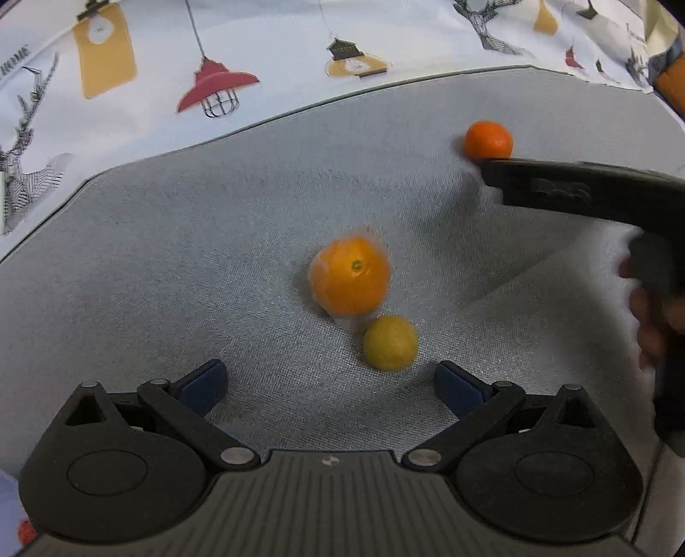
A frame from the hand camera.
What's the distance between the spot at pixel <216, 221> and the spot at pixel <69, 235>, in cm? I'd say 13.3 cm.
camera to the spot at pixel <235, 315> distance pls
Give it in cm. 15.6 cm, roughly.
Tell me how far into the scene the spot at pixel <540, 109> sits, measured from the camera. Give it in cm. 24.0 cm.
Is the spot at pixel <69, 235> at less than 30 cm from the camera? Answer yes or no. yes
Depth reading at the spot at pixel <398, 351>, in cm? That's 13.3 cm.
